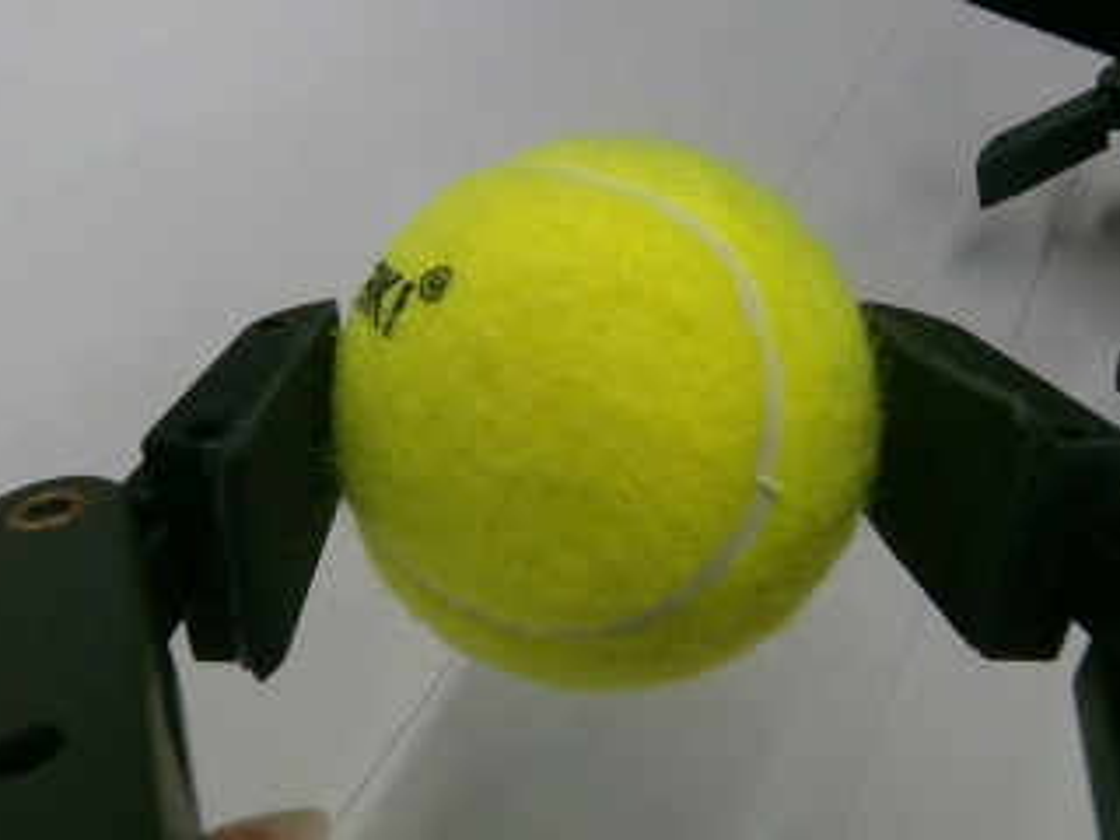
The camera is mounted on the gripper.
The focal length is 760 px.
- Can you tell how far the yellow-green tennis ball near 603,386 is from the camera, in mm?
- The camera is 62 millimetres from the yellow-green tennis ball near 603,386.
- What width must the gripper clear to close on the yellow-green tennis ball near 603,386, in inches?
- 2.1 inches, roughly.
